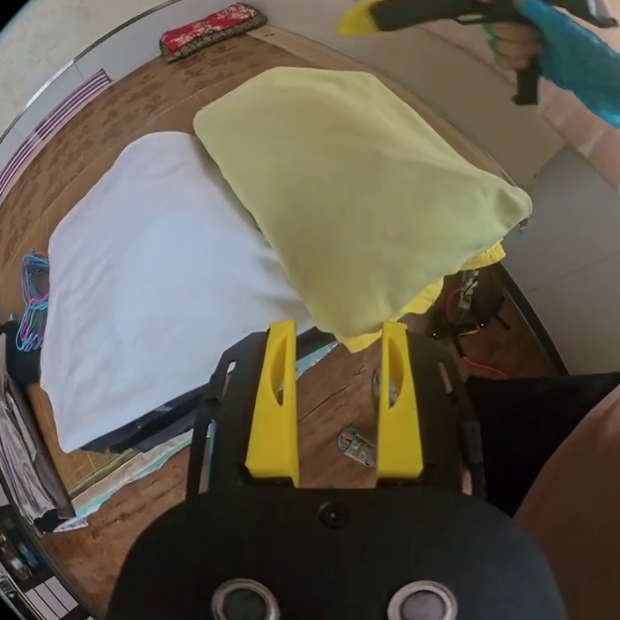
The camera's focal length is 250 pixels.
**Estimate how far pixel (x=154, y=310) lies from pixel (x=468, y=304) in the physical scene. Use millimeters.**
1422 millimetres.

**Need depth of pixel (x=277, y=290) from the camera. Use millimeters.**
255 millimetres.

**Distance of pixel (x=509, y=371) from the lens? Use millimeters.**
1181 millimetres.

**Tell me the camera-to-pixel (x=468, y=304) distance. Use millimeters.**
1201 millimetres.

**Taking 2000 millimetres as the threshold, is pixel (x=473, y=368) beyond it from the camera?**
No.

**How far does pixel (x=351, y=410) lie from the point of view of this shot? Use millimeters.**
1027 millimetres.

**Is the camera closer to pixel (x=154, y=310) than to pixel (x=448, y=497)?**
No.

